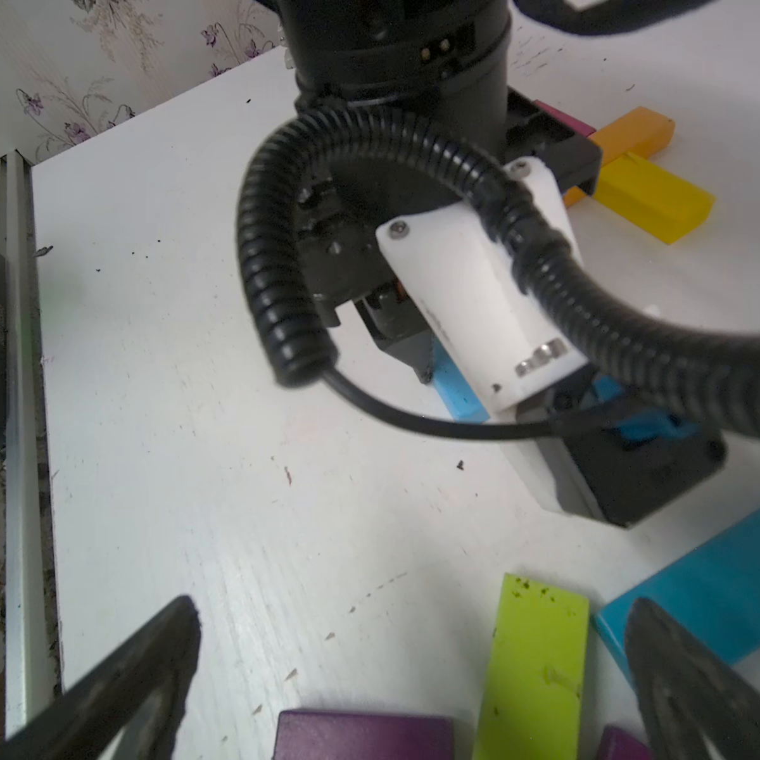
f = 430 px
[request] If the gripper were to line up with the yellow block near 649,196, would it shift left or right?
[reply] Right
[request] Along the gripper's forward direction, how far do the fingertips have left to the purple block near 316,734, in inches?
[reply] 0.6 in
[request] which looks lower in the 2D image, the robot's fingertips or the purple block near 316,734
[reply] The purple block near 316,734
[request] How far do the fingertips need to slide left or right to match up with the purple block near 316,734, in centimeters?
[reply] Left 2.9 cm
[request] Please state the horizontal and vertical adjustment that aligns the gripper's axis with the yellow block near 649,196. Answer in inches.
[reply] Right 5.5 in, up 2.6 in
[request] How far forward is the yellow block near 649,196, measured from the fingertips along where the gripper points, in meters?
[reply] 0.200 m
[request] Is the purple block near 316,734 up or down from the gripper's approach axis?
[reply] Down
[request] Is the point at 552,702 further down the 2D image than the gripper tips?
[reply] Yes
